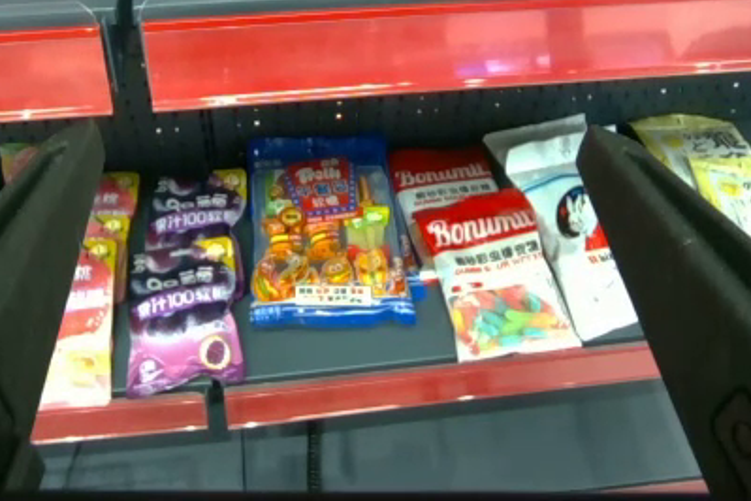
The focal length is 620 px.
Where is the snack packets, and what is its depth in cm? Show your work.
Pixel: (319, 230)
Endpoints: (255, 232), (398, 232)
Span in pixels = 398 - 255 = 143 px
Actual span ≈ 15.2 cm
Depth = focal length × actual span / span in pixels = 620 × 15.2 / 143 = 65.9 cm
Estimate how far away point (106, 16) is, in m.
0.27
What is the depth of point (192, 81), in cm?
27.7
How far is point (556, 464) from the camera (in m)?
0.76
